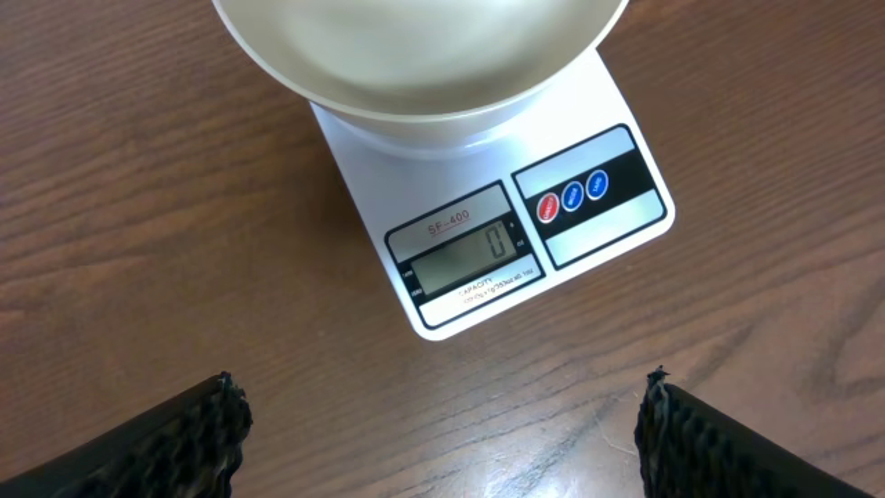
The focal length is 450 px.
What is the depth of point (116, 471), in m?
0.064
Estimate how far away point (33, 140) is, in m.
0.264
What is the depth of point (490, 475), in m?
0.234
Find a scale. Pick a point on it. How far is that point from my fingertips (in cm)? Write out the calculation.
Where the fingertips would meet: at (441, 408), depth: about 9.5 cm
Scale: at (495, 215), depth: about 23.2 cm
Forward = object depth - fingertip depth = 23.2 - 9.5 = 13.7 cm
Right of the fingertips: about 2.6 cm
Down from the fingertips: about -5.2 cm
Distance = sqrt(forward^2 + right^2 + down^2) = sqrt(13.7^2 + 2.6^2 + (-5.2)^2) = 14.9 cm
